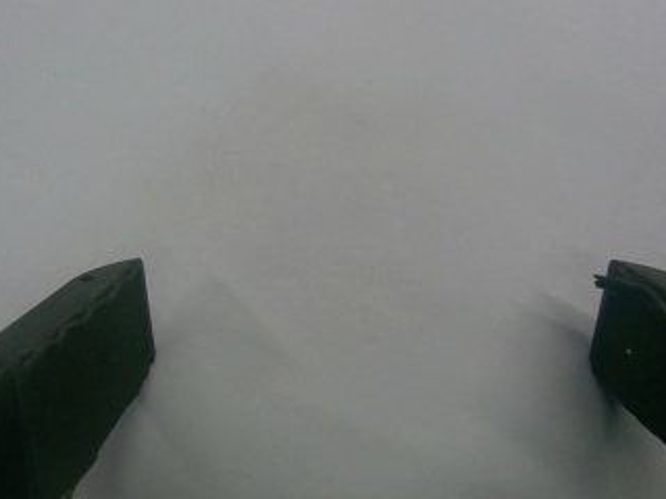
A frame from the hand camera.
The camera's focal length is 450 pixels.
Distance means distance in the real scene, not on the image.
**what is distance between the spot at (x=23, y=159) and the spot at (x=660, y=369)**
147mm

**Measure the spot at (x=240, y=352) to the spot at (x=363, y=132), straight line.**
66mm

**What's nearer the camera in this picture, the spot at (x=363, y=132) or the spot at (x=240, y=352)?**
The spot at (x=240, y=352)

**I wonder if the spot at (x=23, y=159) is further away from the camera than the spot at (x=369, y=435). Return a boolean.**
True

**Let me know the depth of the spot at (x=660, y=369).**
68mm

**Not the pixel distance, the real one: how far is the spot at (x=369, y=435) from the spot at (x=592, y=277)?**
63mm

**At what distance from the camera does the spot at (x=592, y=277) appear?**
104mm

